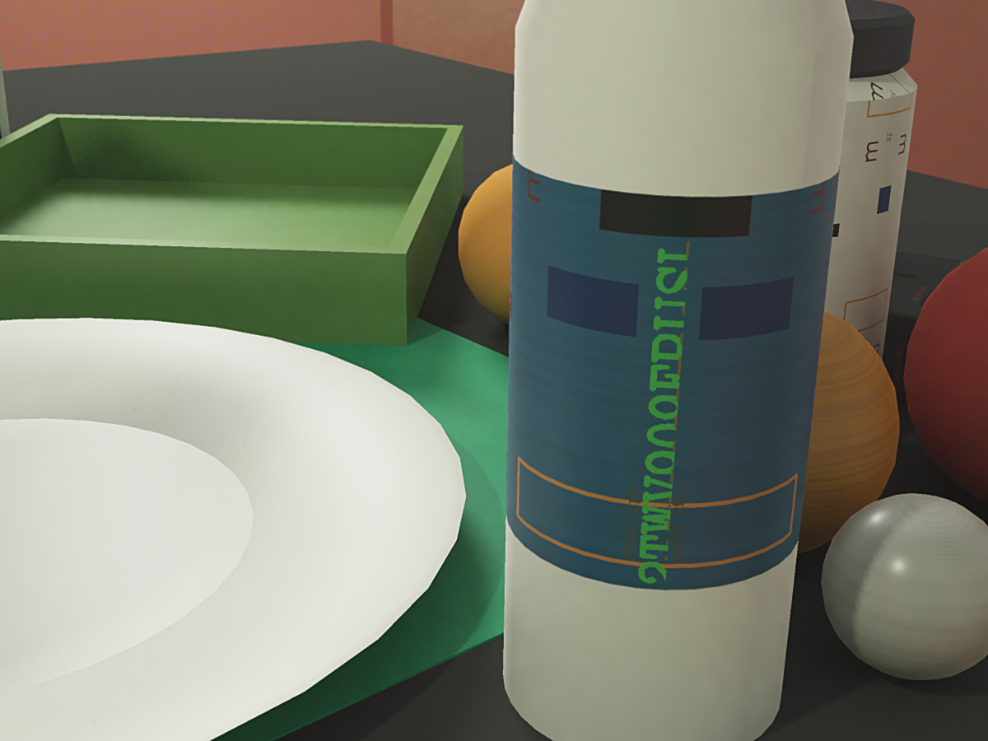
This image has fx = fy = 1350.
How far away from the viewer does the tray @ x=227, y=203 sit, in cm? Approximately 65 cm
Quick one: depth of the ball @ x=911, y=586, in cm? Approximately 27 cm
I'm trying to tell which is farther from the camera, pixel x=756, y=404 or pixel x=442, y=87. Pixel x=442, y=87
Quick one: depth of pixel x=53, y=89, in cm? Approximately 94 cm
What's the depth to pixel x=184, y=486, in cm? Approximately 37 cm
